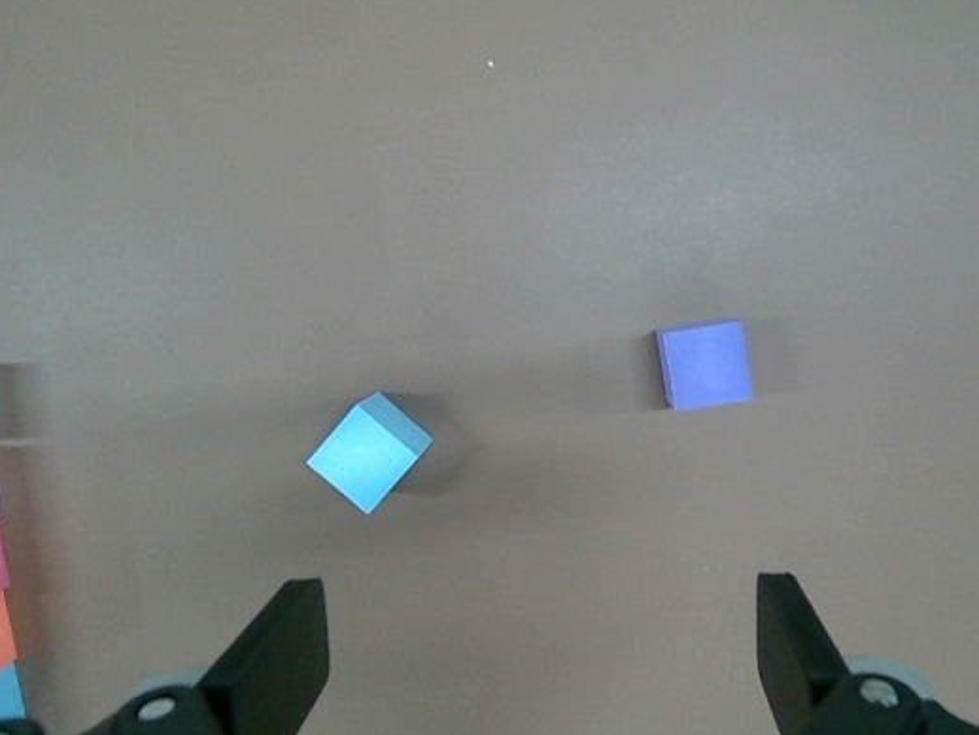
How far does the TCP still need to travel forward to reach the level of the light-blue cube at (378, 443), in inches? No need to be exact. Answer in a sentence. Only counting the approach direction, the light-blue cube at (378, 443) is forward of the fingertip plane by 15 in.
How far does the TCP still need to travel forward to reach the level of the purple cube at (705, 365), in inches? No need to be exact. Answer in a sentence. Only counting the approach direction, the purple cube at (705, 365) is forward of the fingertip plane by 15 in.
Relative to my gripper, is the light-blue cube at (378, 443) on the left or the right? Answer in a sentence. To center on the light-blue cube at (378, 443), the arm must translate left.
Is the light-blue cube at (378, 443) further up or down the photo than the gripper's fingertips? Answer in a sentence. The light-blue cube at (378, 443) is further up in the photo.
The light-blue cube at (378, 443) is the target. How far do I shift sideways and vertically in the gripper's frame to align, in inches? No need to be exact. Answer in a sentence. The in-plane displacement from the gripper axis to the light-blue cube at (378, 443) amounts to 6 in to the left and 3 in down.
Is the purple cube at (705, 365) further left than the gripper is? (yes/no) No.
